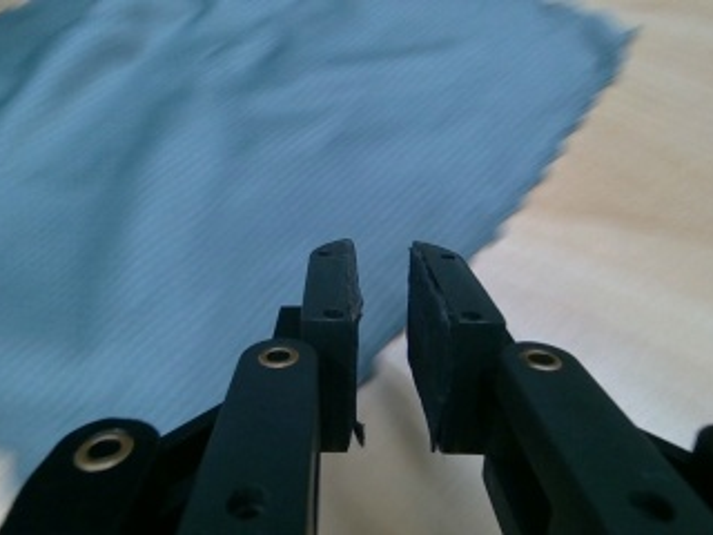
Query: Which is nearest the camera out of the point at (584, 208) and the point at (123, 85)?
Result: the point at (584, 208)
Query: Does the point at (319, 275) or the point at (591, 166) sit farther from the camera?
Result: the point at (591, 166)
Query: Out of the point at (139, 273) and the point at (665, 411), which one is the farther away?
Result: the point at (139, 273)
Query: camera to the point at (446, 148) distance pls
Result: 6 inches
